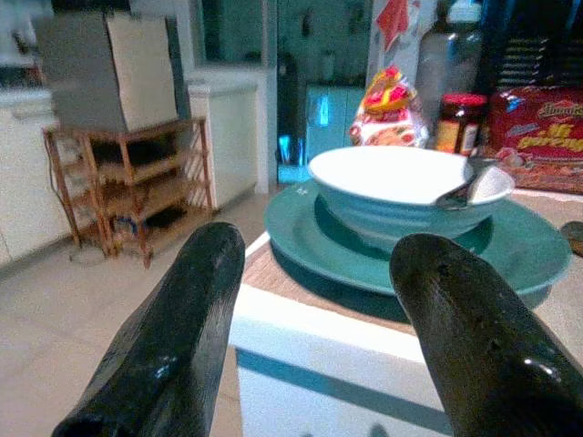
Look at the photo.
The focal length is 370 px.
- the teal plate at pixel (x=511, y=260) depth value: 0.287 m
- range pixel (x=396, y=90) to the teal plate at pixel (x=511, y=260): 0.316 m
- the white bowl at pixel (x=412, y=188) farther than pixel (x=459, y=370) by: 0.296 m
- camera distance pixel (x=310, y=233) minus pixel (x=342, y=285): 0.054 m
- pixel (x=522, y=283) camera distance: 0.254 m
- sensor-to-pixel (x=445, y=319) distance: 0.076 m
- closer: pixel (x=291, y=242) or pixel (x=396, y=90): Pixel (x=291, y=242)
- point-to-point distance the white bowl at pixel (x=412, y=188)–pixel (x=342, y=285): 0.144 m
